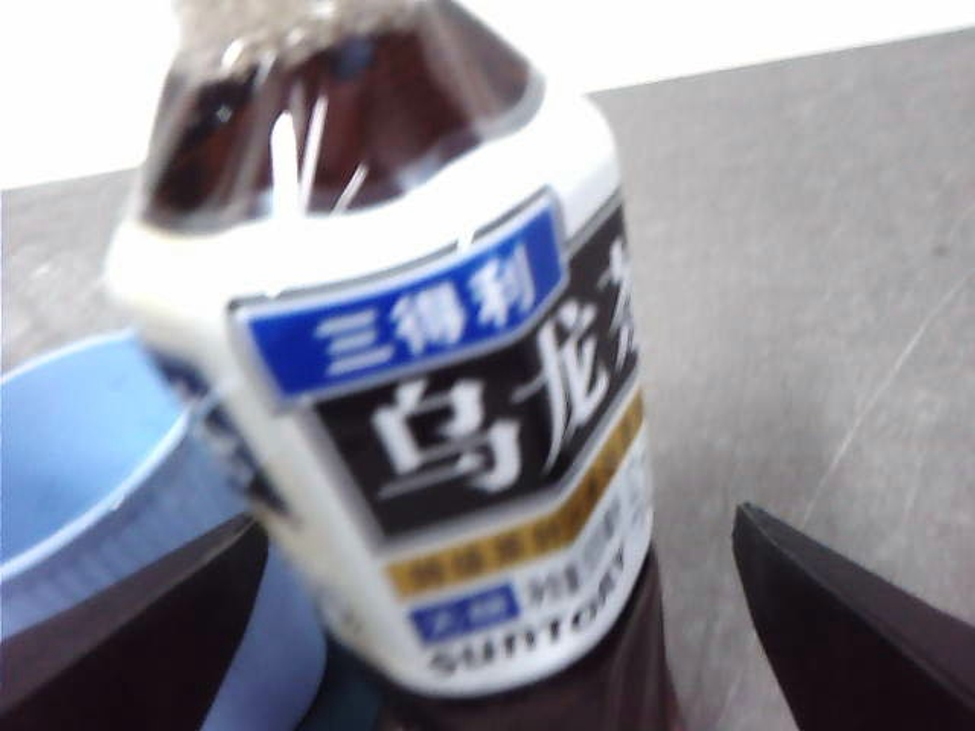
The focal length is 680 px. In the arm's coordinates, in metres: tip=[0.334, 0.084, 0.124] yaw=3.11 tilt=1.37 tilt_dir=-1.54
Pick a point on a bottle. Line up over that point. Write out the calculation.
Bottle: at (442, 395)
Spot straight below the gripper: below the picture
Gap right in the picture ≈ 0.007 m
Gap up in the picture ≈ -0.030 m (measured parallel to the ground, though from here the point appears above the landing spot)
Picture right, in the arm's axes = (cos(yaw), sin(yaw)) = (cos(3.11), sin(3.11)) = (-1.000, 0.032)
Picture up, in the arm's axes = (-sin(yaw), cos(yaw)) = (-0.032, -1.000)
Move = gap right × picture right + gap up × picture up = 0.007 × (-1.000, 0.032) + (-0.030) × (-0.032, -1.000) = (-0.006, 0.030) m
Goal = tip + move = (0.334, 0.084) + (-0.006, 0.030) = (0.328, 0.114) m
Distance to move = √((-0.006)² + 0.030²) = 0.031 m
Lined up before moving (within 0.02 m)? 0.031 ≥ 0.02, so no
